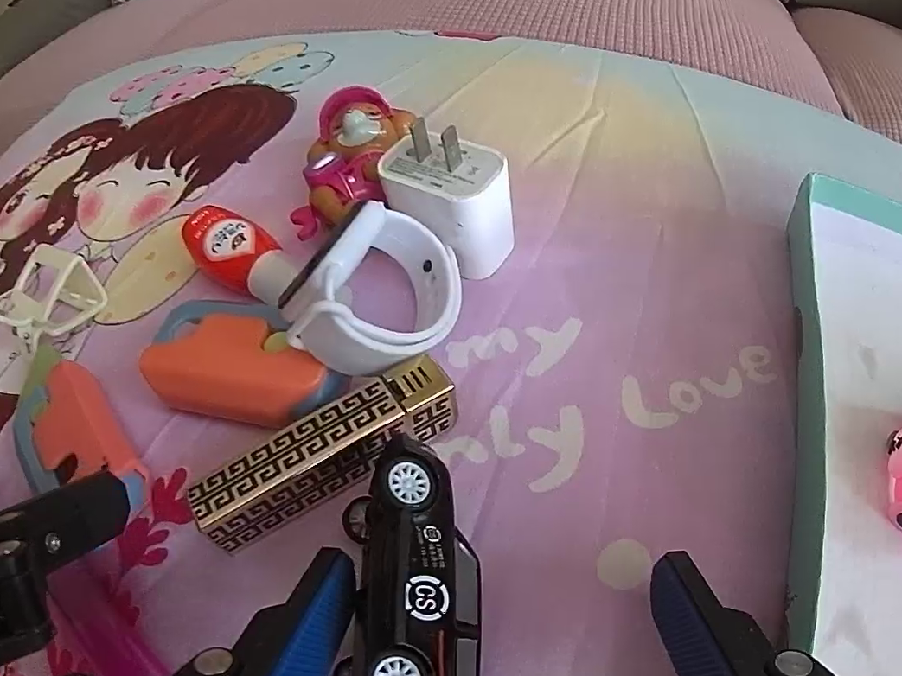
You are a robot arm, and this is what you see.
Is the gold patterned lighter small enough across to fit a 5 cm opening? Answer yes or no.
Yes
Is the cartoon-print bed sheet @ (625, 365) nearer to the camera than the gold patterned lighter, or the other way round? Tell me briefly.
The gold patterned lighter sits closer.
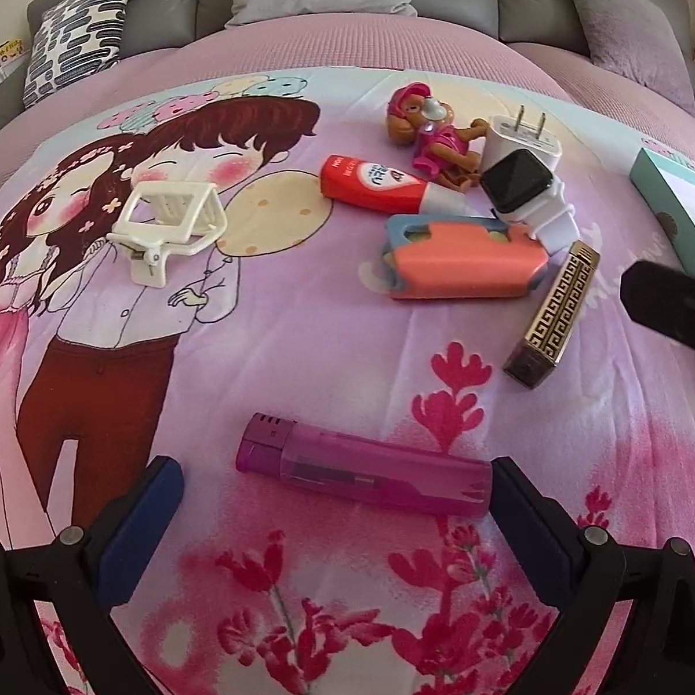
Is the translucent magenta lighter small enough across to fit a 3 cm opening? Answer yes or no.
Yes
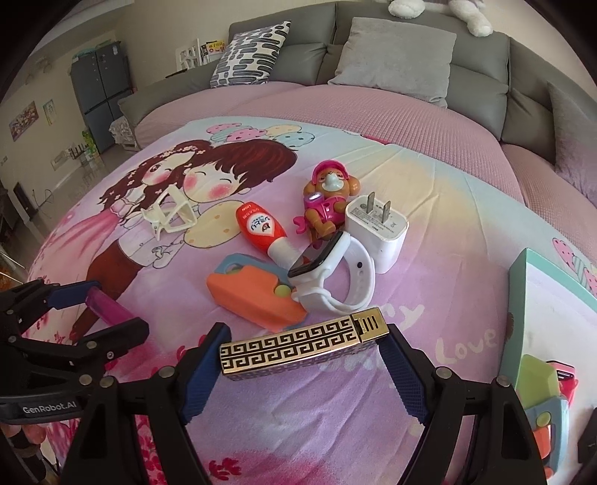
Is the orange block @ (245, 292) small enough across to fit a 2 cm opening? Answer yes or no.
No
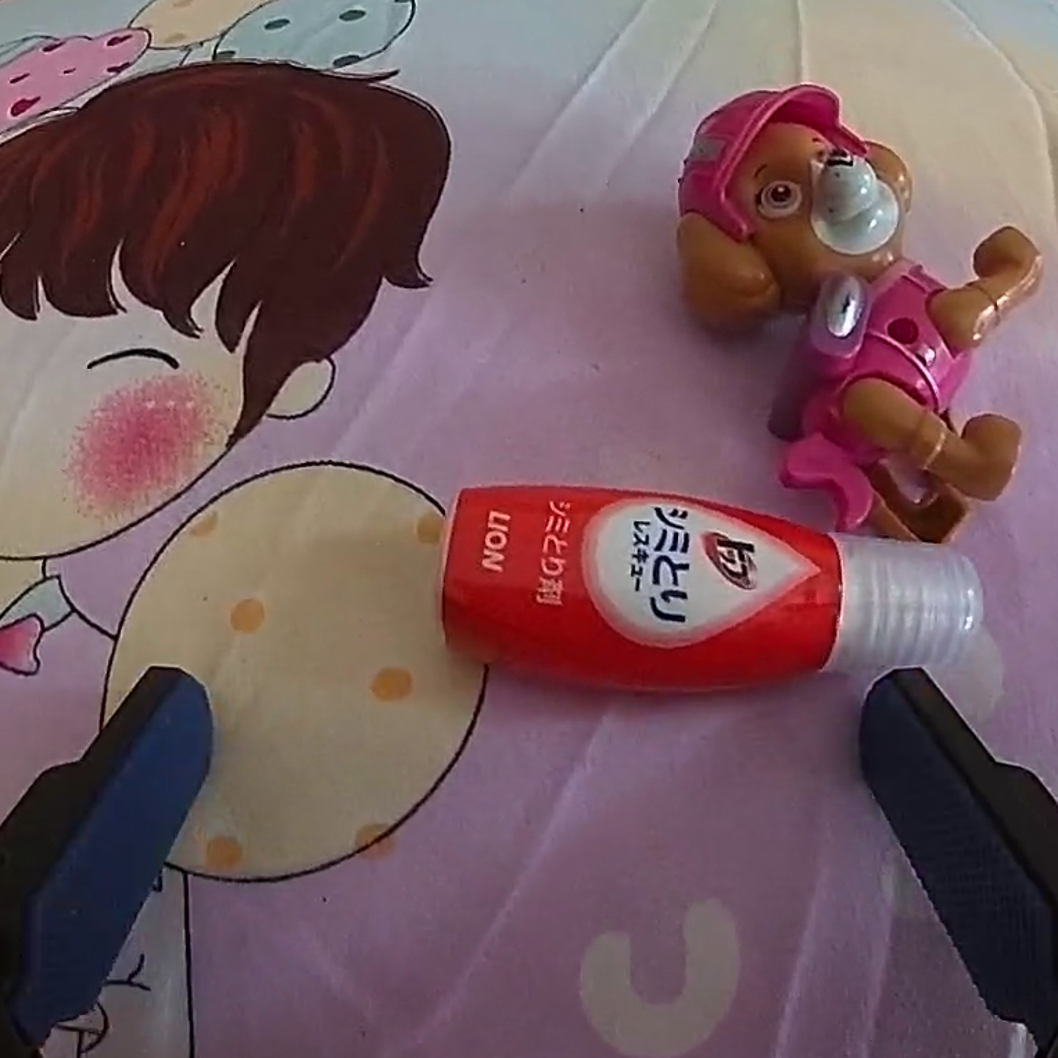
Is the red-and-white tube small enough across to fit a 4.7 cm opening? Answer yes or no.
Yes
